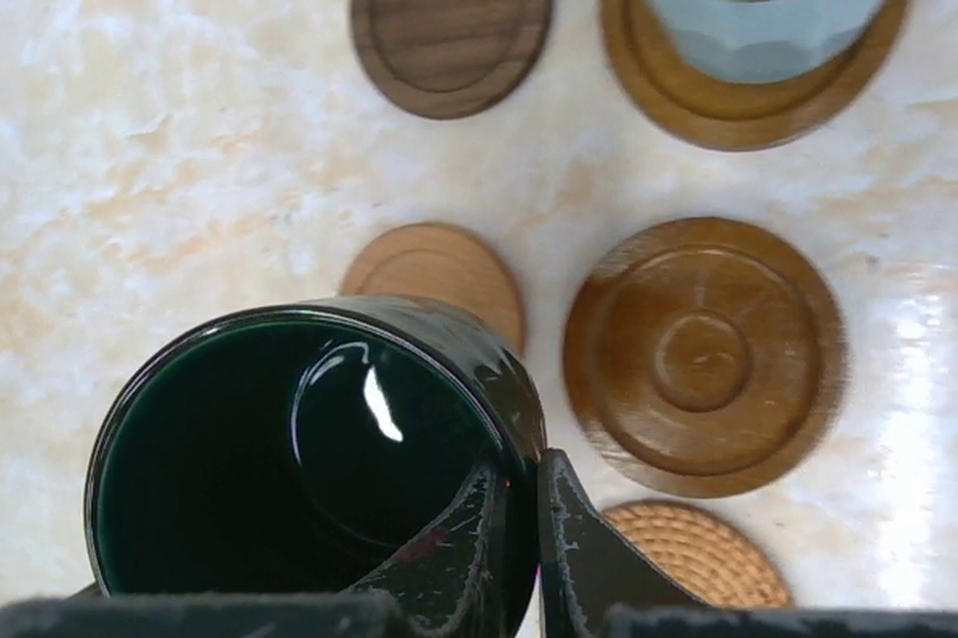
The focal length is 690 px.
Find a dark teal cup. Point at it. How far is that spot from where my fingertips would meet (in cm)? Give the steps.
Where the fingertips would meet: at (527, 461), depth: about 14.9 cm
Dark teal cup: at (303, 426), depth: about 18.1 cm
Forward = object depth - fingertip depth = 18.1 - 14.9 = 3.2 cm
Right of the fingertips: about -6.0 cm
Down from the fingertips: about -0.5 cm
Total distance = sqrt(forward^2 + right^2 + down^2) = sqrt(3.2^2 + (-6.0)^2 + (-0.5)^2) = 6.8 cm
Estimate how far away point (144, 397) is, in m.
0.132
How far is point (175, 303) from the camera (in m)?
0.345
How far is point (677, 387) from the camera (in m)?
0.277
